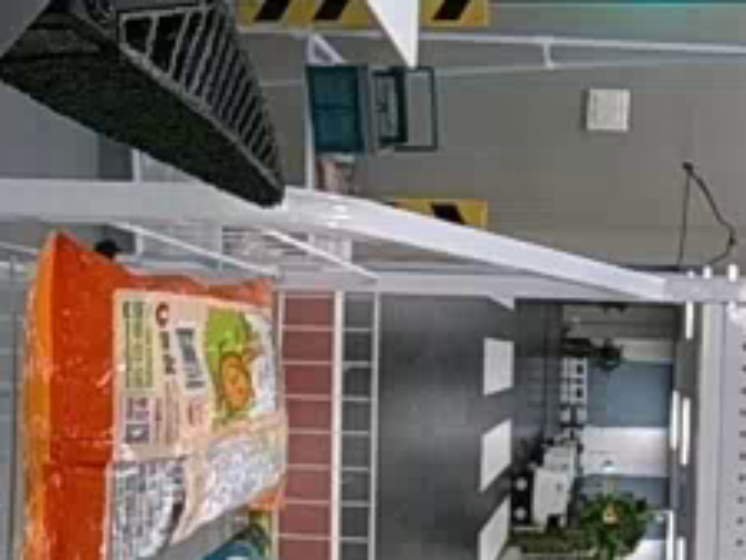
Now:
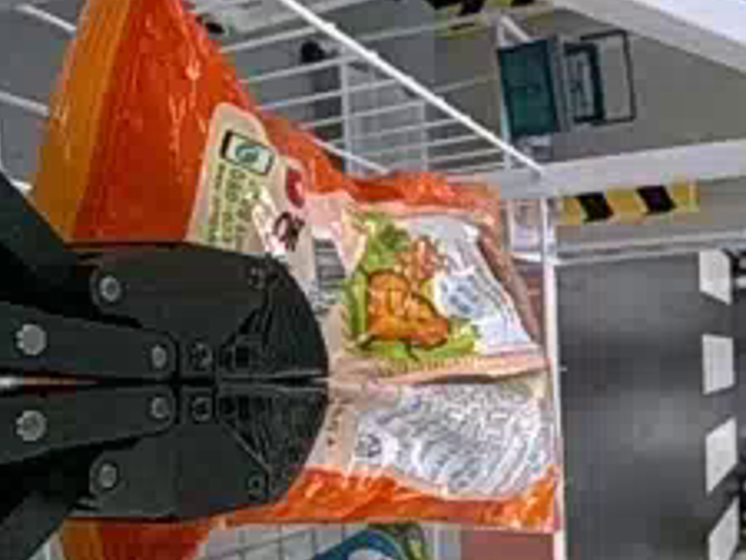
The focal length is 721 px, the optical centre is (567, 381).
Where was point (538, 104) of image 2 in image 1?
[345, 123]
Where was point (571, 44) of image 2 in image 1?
[380, 71]
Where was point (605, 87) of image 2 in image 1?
[409, 115]
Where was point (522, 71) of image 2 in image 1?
[330, 90]
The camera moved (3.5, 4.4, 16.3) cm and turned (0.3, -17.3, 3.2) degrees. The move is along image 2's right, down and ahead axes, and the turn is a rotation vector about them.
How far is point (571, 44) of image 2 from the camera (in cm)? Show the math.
Match in image 1: (380, 71)
Lens distortion: small
Without the rotation = (380, 71) rotated by (-0.3, 17.3, -3.2) degrees = (586, 91)
Disparity in y = 91 - 44 = 47 px
Pixels from centre = 91 - 381 = -290 px
Depth = (focal length × move down - pixels from centre × move ahead) / disparity = (721 × 4.4 - (-290) × 16.3) / 47 = (3172.4 - (-4727)) / 47 = 7899.4 / 47 = 168.1 cm
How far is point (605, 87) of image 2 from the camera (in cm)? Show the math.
Match in image 1: (409, 115)
Lens distortion: small
Without the rotation = (409, 115) rotated by (-0.3, 17.3, -3.2) degrees = (615, 128)
Disparity in y = 128 - 87 = 41 px
Pixels from centre = 128 - 381 = -253 px
Depth = (focal length × move down - pixels from centre × move ahead) / disparity = (721 × 4.4 - (-253) × 16.3) / 41 = (3172.4 - (-4123.9)) / 41 = 7296.3 / 41 = 178.0 cm
